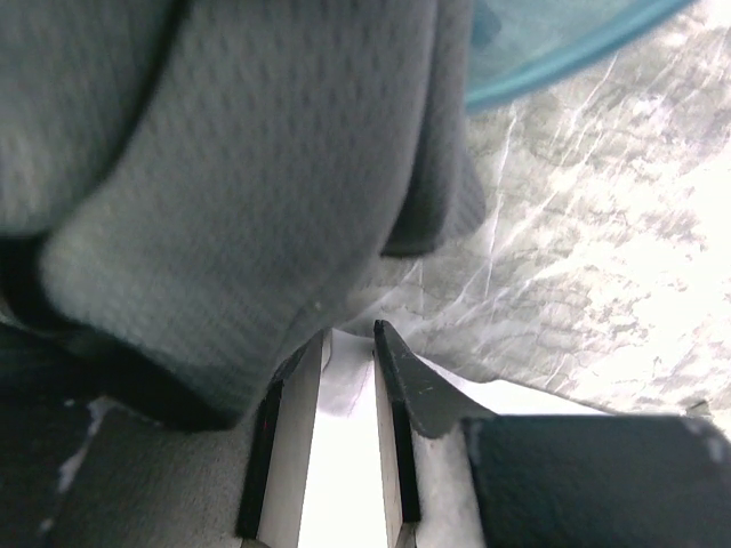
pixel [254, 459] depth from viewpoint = 7.1 centimeters
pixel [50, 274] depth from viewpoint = 4.2 centimeters
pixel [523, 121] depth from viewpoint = 13.4 centimeters
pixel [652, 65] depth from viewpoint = 13.1 centimeters
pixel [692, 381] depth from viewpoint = 17.8 centimeters
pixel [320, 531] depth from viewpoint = 18.9 centimeters
